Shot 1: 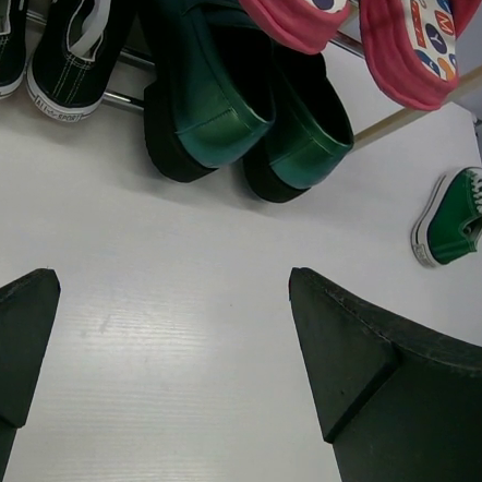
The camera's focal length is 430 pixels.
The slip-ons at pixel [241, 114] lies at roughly 0.33 metres from the camera.
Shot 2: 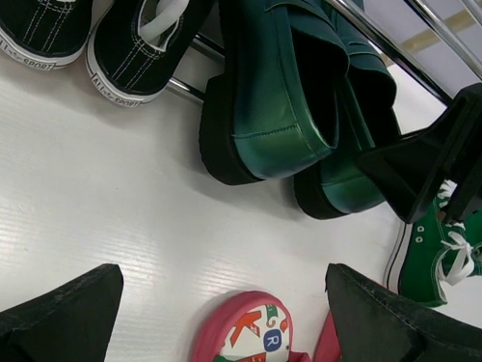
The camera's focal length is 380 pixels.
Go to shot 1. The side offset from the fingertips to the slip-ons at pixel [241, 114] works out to 0.05 metres to the right.
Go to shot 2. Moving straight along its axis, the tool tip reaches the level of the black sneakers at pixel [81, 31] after 0.18 metres.
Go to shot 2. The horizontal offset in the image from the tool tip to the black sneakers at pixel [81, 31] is 0.10 metres to the left.
